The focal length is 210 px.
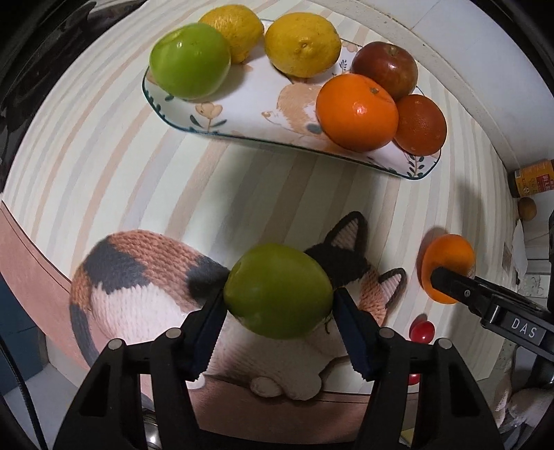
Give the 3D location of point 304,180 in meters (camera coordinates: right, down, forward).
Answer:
(0.019, -0.040, 0.152)

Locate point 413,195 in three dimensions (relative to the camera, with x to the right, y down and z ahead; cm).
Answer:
(13.1, -3.9, 17.4)

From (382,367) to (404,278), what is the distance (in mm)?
137

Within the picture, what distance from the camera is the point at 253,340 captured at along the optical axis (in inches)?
5.44

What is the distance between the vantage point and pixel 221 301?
4.01 inches

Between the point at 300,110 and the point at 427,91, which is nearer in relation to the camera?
the point at 300,110

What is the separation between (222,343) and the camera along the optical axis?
5.27 inches

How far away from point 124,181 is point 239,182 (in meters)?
0.091

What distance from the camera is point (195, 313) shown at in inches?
3.36

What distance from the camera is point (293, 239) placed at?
0.148m

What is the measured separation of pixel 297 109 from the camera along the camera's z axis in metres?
0.148

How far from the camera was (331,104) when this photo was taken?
114mm

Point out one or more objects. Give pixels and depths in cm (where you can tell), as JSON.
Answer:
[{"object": "small round fruit", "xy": [527, 208]}, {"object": "green apple", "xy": [278, 290], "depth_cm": 9.1}, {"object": "bottle", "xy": [533, 178]}, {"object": "flowered plate", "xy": [242, 118], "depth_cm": 13.8}, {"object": "red apple", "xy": [386, 69], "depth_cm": 11.7}]

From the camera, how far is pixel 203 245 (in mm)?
136

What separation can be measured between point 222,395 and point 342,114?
22.0cm

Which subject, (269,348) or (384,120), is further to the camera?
(269,348)

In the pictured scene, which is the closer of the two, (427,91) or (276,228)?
(276,228)

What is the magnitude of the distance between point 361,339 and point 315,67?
16.9 centimetres
